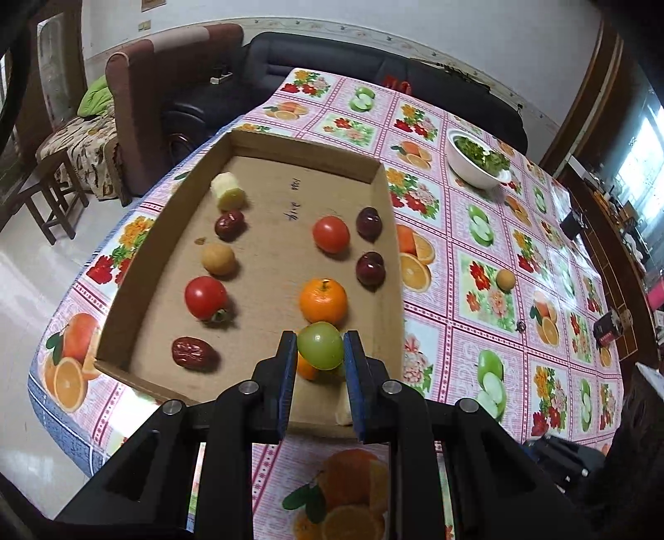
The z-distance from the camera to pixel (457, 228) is 31.2 centimetres.
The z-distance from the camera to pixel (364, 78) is 111.2 centimetres.
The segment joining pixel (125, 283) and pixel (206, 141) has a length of 116.6 centimetres.
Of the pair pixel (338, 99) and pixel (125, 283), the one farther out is pixel (338, 99).
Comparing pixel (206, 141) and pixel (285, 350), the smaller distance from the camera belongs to pixel (285, 350).
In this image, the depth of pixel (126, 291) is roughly 15.2 centimetres.
